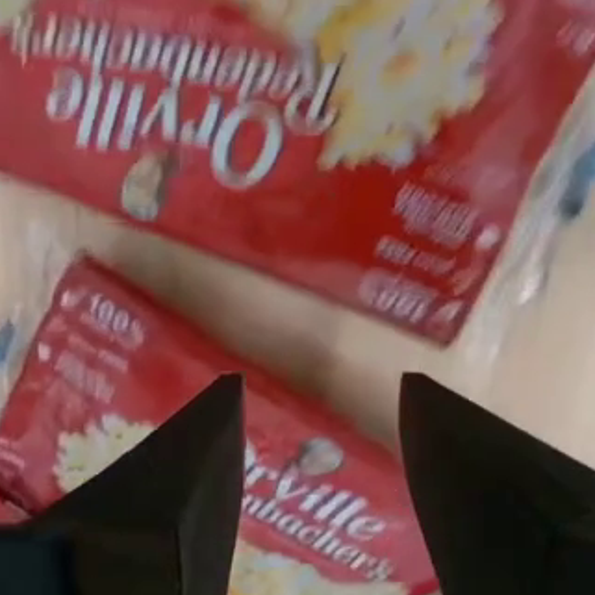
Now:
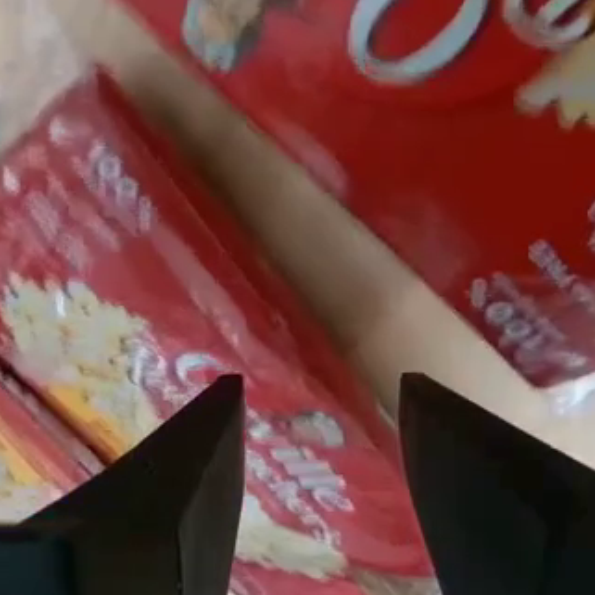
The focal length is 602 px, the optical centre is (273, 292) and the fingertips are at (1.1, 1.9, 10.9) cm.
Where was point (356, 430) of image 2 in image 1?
[356, 448]
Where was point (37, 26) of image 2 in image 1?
[39, 241]
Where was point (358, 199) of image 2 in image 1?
[266, 258]
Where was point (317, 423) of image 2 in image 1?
[320, 451]
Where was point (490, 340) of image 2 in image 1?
[396, 323]
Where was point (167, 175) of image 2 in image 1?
[144, 298]
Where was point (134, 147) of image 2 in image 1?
[119, 289]
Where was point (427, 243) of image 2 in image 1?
[319, 270]
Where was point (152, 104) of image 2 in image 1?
[126, 269]
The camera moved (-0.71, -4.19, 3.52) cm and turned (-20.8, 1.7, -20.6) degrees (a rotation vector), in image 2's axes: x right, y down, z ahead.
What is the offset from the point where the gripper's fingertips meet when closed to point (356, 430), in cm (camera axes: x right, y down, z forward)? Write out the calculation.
Match in image 1: (356, 448)
Lens distortion: small
Without the rotation = (356, 448) rotated by (20.8, -1.7, 20.6) degrees = (316, 246)
Disparity in y = 246 − 430 = -184 px
Pixels from centre = 246 − 292 = -46 px
Depth = (focal length × move down − pixels from centre × move ahead) / disparity = (602 × (-4.19) − (-46) × 3.52) / (-184) = (-2522.38 − (-161.92)) / (-184) = -2360.46 / (-184) = 12.8 cm
Right of the camera = (x − centre x) × depth / focal length = (356 − 273) × 12.8 / 602 = 1.8 cm
Down from the camera = (y − centre y) × depth / focal length = (430 − 292) × 12.8 / 602 = 2.9 cm
From the fingertips = (right, down, depth) − fingertips = (1.8, 2.9, 12.8) − (1.1, 1.9, 10.9) = (0.7, 1.0, 1.9) cm
Would the fingertips close on that exact spot? maybe
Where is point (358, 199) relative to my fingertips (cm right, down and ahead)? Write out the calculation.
Match in image 1: (266, 258)
Lens distortion: small
Without the rotation = (266, 258) rotated by (20.8, -1.7, 20.6) degrees = (302, 25)
Disparity in y = 25 − 199 = -174 px
Pixels from centre = 25 − 292 = -267 px
Depth = (focal length × move down − pixels from centre × move ahead) / disparity = (602 × (-4.19) − (-267) × 3.52) / (-174) = (-2522.38 − (-939.84)) / (-174) = -1582.54 / (-174) = 9.1 cm
Right of the camera = (x − centre x) × depth / focal length = (358 − 273) × 9.1 / 602 = 1.3 cm
Down from the camera = (y − centre y) × depth / focal length = (199 − 292) × 9.1 / 602 = -1.4 cm
From the fingertips = (right, down, depth) − fingertips = (1.3, -1.4, 9.1) − (1.1, 1.9, 10.9) = (0.2, -3.3, -1.8) cm
Would the fingertips close on that exact spot? no
